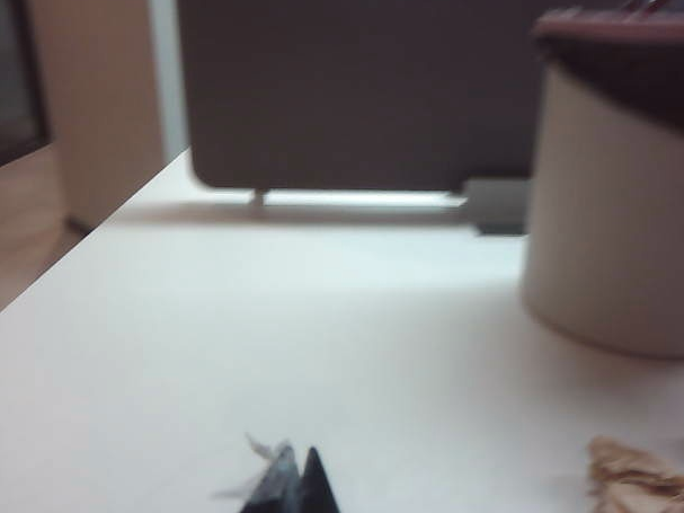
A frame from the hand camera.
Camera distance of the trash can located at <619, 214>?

It's 40 centimetres away.

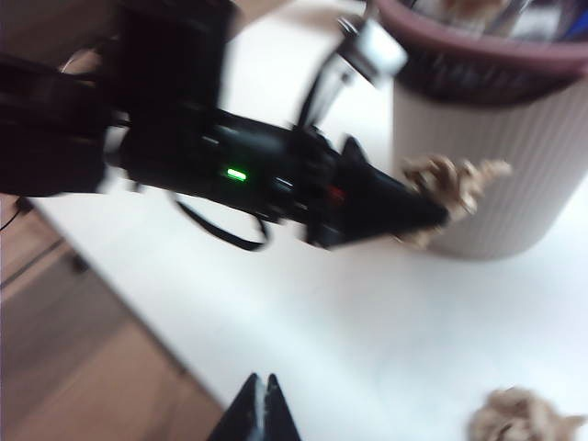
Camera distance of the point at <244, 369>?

It's 42 centimetres away.

